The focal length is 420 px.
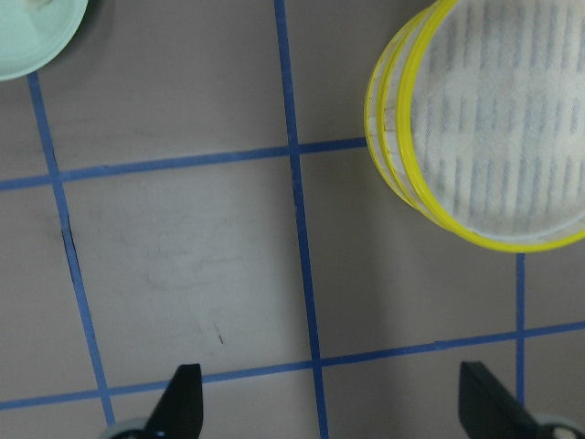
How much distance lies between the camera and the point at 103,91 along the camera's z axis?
0.408 metres

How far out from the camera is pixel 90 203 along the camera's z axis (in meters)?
0.429

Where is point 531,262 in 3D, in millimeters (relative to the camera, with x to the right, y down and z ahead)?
(265, 49, 475)

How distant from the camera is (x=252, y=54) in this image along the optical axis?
411 mm

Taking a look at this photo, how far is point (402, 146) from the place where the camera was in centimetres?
31.8

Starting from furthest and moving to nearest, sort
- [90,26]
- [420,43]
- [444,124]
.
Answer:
[90,26] → [444,124] → [420,43]

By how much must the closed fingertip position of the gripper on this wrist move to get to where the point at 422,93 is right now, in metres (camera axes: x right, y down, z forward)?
(0.089, -0.159, 0.178)

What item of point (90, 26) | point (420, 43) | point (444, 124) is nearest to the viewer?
point (420, 43)

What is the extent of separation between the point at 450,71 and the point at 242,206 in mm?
231

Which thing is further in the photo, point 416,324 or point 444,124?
point 416,324

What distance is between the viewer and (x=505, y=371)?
50.1 cm

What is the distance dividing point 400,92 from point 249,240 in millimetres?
220

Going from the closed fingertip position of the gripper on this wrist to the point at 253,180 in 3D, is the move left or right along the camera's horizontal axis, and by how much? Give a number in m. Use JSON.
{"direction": "left", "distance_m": 0.056}

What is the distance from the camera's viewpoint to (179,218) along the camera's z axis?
1.438 ft

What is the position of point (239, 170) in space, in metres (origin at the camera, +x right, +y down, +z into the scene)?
(-0.058, -0.049, 0.433)

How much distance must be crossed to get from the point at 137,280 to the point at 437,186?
1.037ft

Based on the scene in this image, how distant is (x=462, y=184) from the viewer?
0.360 m

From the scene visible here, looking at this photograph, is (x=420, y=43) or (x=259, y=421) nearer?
(x=420, y=43)

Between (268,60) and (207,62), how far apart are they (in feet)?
0.195

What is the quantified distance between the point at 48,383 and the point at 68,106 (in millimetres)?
301

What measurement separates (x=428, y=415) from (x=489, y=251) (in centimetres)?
21.1

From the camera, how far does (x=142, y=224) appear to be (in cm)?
43.7

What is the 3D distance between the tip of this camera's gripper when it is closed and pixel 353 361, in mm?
346

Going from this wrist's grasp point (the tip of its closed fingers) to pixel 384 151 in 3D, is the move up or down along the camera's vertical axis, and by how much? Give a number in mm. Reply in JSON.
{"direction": "up", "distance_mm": 118}

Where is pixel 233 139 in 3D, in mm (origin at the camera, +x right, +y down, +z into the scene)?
(-63, -80, 426)

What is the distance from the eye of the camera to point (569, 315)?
493mm
